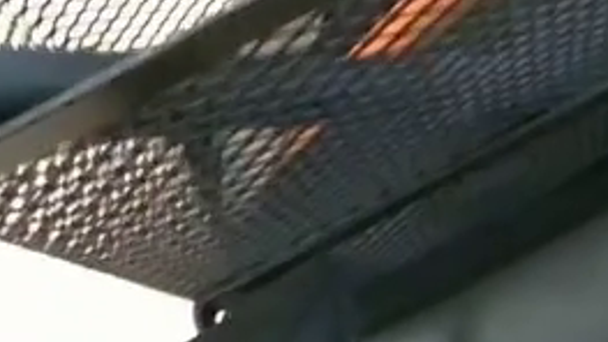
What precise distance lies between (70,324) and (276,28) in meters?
0.116

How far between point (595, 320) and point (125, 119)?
98 millimetres

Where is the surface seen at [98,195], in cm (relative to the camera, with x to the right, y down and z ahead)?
(-2.4, 0.3, 9.6)

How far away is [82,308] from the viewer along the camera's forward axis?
17.7 centimetres

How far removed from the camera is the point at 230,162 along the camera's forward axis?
4.00 inches

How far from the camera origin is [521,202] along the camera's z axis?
0.149m

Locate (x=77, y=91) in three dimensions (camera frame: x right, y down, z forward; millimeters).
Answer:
(-22, -8, 80)

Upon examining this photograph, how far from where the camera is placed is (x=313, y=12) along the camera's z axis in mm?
83

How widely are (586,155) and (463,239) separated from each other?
30 mm

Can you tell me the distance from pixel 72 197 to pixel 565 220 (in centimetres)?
9.5

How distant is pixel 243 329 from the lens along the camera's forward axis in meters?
0.082

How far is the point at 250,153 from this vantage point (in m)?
0.102

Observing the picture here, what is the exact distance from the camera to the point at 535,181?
0.144 metres

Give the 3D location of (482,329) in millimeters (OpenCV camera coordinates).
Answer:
(35, 32, 146)

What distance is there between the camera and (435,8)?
90 millimetres

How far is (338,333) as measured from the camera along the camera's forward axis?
9.7 cm
